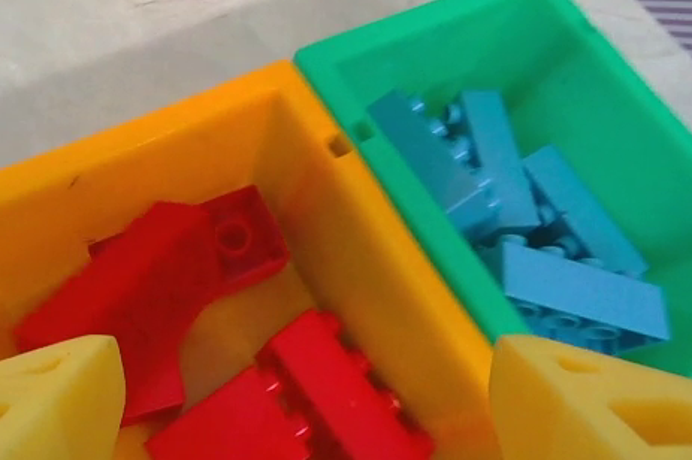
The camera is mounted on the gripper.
> How far is the green bin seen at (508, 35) from where the fingertips are?
~188 millimeters
> you're the gripper. is the red lego seen at (236, 442) less than 58 millimeters from your fingertips? Return a boolean.
false
> Looking at the image, is the blue brick seen at (468, 202) situated on the gripper's left or right?
right
